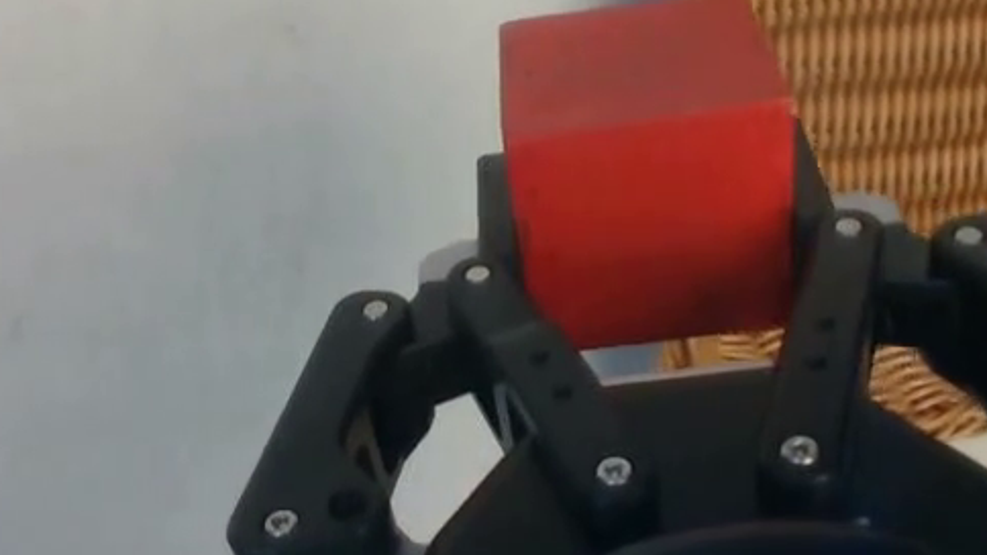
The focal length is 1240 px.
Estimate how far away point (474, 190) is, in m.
0.443
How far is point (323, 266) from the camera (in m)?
0.448
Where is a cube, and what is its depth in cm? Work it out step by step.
Location: (651, 164)
Opposite edges: (509, 187), (795, 155)
Size in pixels = sqrt((795 - 509)**2 + (187 - 155)**2) = 288 px
Actual size ~ 4.2 cm
Distance = focal length * actual size / size in pixels = 1240 * 4.2 / 288 = 18.1 cm
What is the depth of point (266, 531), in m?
0.146
